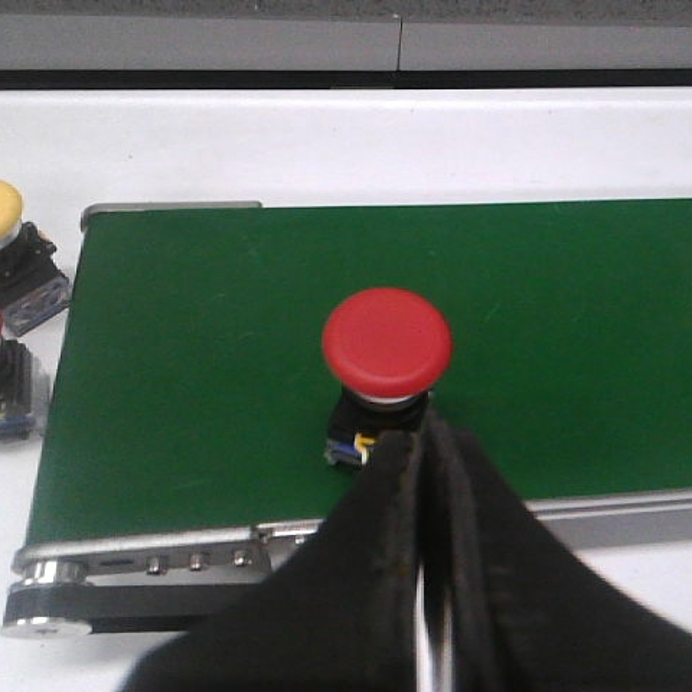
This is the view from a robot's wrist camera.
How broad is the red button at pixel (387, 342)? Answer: approximately 41 mm
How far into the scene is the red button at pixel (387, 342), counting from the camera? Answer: approximately 224 mm
